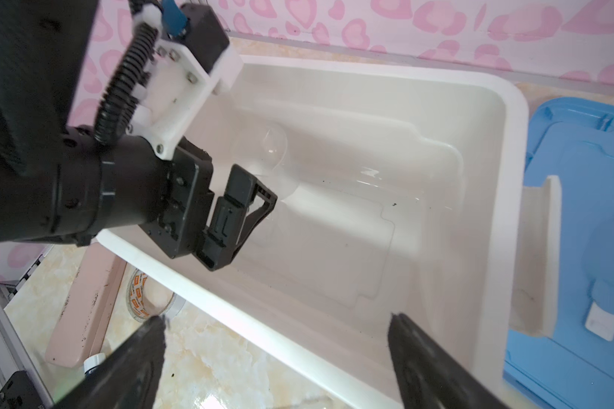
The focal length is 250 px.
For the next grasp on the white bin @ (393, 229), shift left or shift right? The white bin @ (393, 229)? right.
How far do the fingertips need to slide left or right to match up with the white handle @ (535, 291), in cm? 15 centimeters to the right.
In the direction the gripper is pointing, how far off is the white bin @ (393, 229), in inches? Around 8 inches forward.
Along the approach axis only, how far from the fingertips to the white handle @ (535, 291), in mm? Roughly 38 millimeters ahead of the tips.
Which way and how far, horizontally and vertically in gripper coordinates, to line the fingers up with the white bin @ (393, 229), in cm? Move the gripper 16 centimeters to the right and 11 centimeters down.
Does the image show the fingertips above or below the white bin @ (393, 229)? The fingertips appear below the white bin @ (393, 229) in the image.
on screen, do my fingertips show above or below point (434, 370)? In the image, the fingertips are above point (434, 370).
